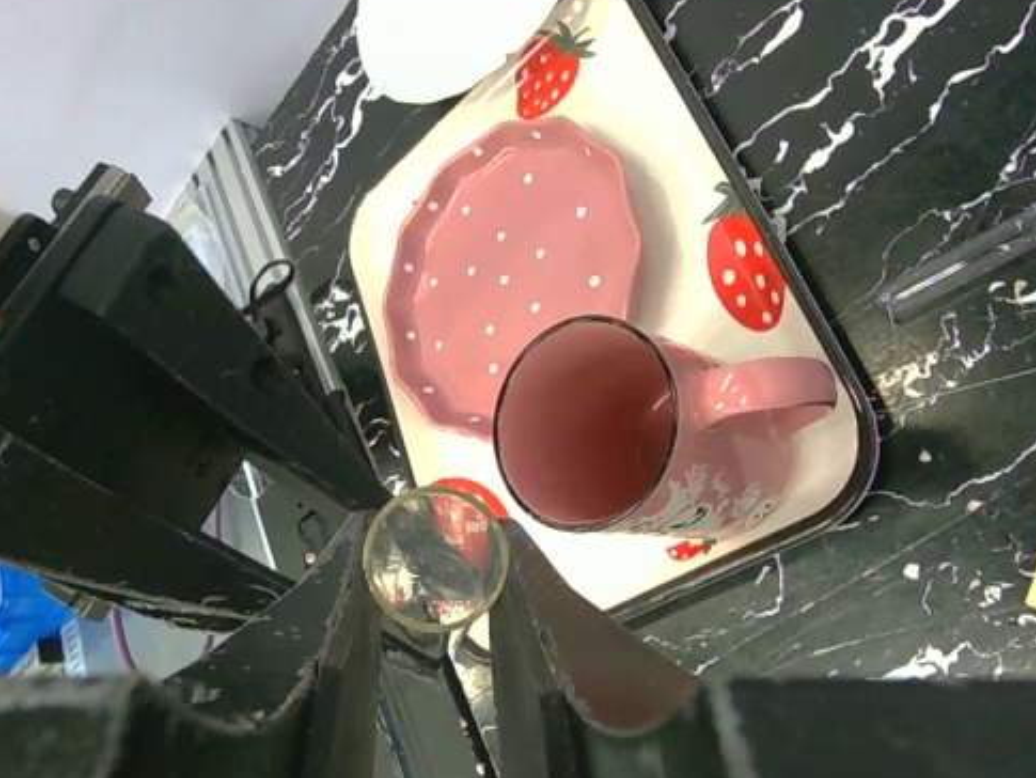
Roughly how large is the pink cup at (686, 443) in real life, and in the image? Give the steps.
True span ~ 13.8 cm
Edge pixels: (496, 404), (791, 465)
Span in the image = sqrt((791 - 496)**2 + (465 - 404)**2) = 301 px
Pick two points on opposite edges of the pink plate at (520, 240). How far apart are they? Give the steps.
True span ~ 19.2 cm
Edge pixels: (393, 364), (620, 165)
Span in the image = sqrt((620 - 393)**2 + (364 - 165)**2) = 302 px
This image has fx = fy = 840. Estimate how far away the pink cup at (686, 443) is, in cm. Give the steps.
Depth = focal length * true span / span in the image = 840 * 13.8 / 301 = 38.5 cm
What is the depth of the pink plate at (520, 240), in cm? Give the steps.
Depth = focal length * true span / span in the image = 840 * 19.2 / 302 = 53.4 cm
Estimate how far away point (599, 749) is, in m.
0.045
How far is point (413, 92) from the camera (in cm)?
56.0
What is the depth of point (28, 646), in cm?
90.2
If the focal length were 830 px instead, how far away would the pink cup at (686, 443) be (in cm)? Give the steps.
Depth = focal length * true span / span in the image = 830 * 13.8 / 301 = 38.1 cm
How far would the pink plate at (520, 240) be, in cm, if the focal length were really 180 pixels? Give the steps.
Depth = focal length * true span / span in the image = 180 * 19.2 / 302 = 11.4 cm
